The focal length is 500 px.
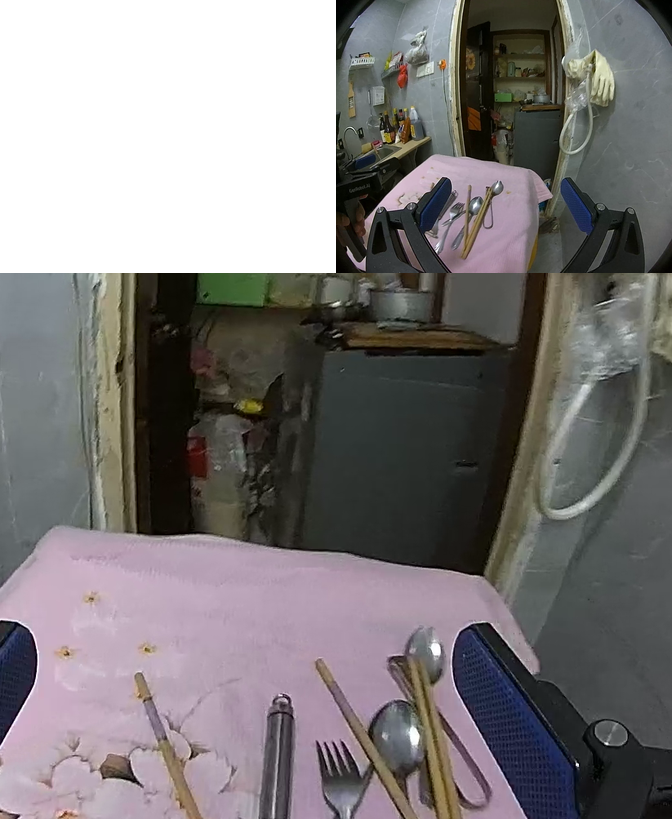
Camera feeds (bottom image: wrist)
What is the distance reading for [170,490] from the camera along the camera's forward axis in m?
1.57

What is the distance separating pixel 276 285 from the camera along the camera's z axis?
173.6 cm

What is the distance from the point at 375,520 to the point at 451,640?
2.578 ft

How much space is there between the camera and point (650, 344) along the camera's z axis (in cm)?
54.9

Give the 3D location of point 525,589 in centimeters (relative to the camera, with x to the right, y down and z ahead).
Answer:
(37.1, 9.1, 93.3)

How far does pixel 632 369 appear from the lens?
622 mm

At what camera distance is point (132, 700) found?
331mm

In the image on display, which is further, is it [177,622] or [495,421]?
[495,421]

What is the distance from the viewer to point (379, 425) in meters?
1.10

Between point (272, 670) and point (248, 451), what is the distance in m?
1.39

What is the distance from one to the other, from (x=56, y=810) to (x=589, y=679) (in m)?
0.84

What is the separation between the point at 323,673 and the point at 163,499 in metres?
1.33

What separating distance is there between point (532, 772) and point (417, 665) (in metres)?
0.32

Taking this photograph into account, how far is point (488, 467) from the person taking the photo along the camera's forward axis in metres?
1.22

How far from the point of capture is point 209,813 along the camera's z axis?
0.27 metres

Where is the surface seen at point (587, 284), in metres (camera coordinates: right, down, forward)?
(0.418, -0.386, 0.645)

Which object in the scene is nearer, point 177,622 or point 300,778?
point 300,778

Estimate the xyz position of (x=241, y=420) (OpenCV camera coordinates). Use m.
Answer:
(-0.324, -0.438, 1.697)

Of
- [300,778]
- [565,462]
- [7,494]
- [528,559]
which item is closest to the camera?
[300,778]

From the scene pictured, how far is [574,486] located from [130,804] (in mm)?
819

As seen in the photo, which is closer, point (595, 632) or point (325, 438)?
point (595, 632)

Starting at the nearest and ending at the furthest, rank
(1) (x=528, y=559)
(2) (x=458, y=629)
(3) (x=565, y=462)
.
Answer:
1. (2) (x=458, y=629)
2. (3) (x=565, y=462)
3. (1) (x=528, y=559)

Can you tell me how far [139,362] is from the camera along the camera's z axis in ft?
2.38
